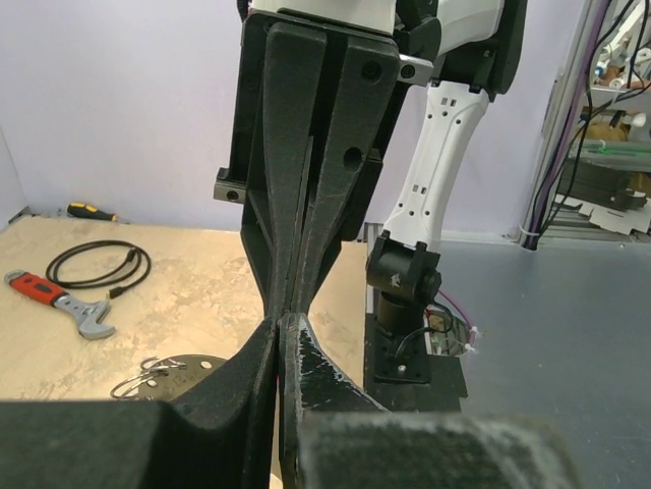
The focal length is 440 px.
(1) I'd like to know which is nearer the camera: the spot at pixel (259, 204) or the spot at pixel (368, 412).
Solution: the spot at pixel (368, 412)
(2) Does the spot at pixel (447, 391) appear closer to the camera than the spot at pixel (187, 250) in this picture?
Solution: yep
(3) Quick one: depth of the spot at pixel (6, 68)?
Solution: 77.8 centimetres
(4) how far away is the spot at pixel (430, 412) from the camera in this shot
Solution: 50.3 centimetres
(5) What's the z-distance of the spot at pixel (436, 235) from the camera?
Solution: 53.3 centimetres
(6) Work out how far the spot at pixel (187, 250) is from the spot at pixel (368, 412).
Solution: 75.5 centimetres
